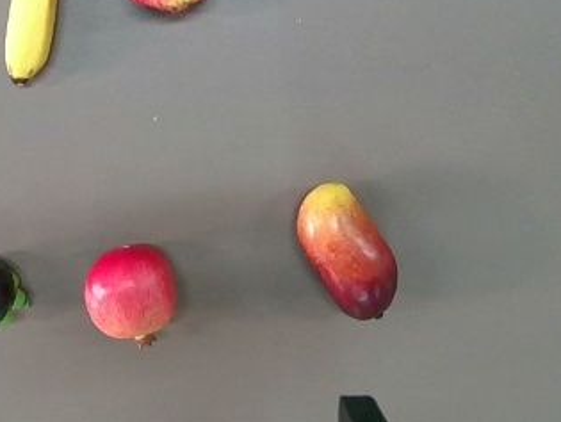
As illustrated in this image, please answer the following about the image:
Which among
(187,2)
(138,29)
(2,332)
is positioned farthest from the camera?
(2,332)

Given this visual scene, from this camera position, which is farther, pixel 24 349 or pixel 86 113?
pixel 24 349

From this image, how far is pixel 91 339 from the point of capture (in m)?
0.624

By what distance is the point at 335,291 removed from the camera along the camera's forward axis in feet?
1.918

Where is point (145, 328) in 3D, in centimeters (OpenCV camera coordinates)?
(-11.2, 9.6, 56.5)

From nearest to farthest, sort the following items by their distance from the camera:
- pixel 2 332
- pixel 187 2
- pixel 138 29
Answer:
pixel 187 2, pixel 138 29, pixel 2 332

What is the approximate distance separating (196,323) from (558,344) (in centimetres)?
32.5

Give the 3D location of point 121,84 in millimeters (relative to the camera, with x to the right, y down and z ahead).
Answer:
(-135, -107, 569)

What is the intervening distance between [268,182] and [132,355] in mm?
202

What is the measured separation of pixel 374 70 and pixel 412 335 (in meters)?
0.241

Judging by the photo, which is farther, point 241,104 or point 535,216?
point 535,216

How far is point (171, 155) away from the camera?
23.18 inches

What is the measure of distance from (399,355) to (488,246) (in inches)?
4.94

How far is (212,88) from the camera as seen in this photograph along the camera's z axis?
1.896ft

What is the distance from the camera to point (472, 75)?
59.7 cm

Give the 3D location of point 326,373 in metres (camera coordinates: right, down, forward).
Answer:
(0.039, 0.146, 0.654)

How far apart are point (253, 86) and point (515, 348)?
1.098 ft

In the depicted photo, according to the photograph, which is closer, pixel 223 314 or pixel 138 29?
pixel 138 29

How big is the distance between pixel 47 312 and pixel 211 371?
0.159 m

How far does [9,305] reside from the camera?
57.1 cm

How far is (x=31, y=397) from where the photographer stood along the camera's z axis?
0.633m

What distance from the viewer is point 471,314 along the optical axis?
0.653 m

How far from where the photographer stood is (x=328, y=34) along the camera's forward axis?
1.891 feet
